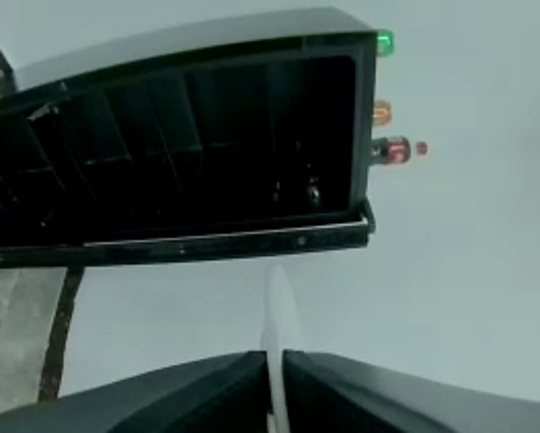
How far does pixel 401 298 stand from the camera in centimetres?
85.5

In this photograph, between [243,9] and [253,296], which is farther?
[253,296]

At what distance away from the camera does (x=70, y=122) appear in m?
0.805

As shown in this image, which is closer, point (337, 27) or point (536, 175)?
point (337, 27)

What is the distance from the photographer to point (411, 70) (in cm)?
75.6

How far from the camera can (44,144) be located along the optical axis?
72.5 cm

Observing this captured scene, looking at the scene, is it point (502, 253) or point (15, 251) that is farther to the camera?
point (502, 253)

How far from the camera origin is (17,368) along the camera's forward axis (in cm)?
82.1

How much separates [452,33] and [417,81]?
0.530 feet

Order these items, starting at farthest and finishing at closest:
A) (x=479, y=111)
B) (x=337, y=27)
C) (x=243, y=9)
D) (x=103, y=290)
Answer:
(x=103, y=290), (x=479, y=111), (x=243, y=9), (x=337, y=27)

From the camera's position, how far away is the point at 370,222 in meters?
0.612

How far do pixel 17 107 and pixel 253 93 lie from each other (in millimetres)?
527

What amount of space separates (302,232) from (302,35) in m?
0.370

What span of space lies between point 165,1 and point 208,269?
801mm

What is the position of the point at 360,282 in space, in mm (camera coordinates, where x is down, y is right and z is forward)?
(200, 270, 905)

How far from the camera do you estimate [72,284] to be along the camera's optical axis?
1093 mm

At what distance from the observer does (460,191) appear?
97.2 cm

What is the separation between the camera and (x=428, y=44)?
2.274 feet

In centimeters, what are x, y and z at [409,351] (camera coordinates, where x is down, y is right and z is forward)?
(37.6, 37.9, 77.6)

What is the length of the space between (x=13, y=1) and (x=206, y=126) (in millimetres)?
647

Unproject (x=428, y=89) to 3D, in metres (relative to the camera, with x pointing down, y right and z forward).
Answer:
(-0.367, 0.460, 0.796)

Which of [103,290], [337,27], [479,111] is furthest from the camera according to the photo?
[103,290]

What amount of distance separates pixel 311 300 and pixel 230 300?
0.819 ft
